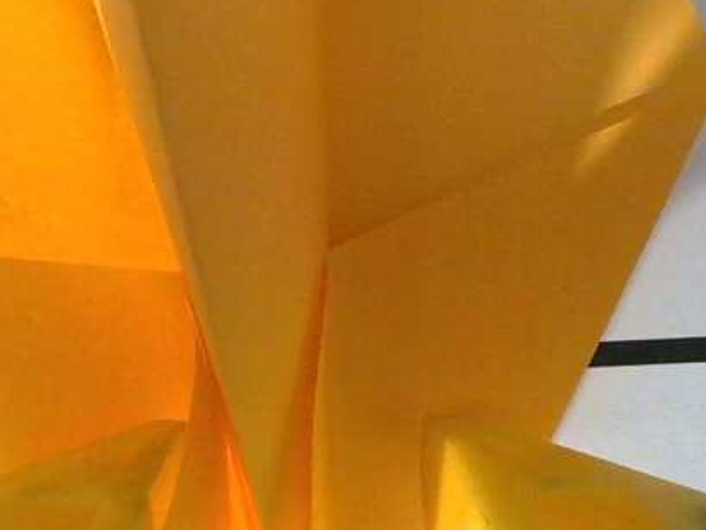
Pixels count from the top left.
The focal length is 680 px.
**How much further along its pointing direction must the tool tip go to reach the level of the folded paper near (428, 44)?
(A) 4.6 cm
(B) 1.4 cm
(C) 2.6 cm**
C

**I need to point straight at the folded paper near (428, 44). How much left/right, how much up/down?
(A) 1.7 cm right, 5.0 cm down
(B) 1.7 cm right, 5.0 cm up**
B

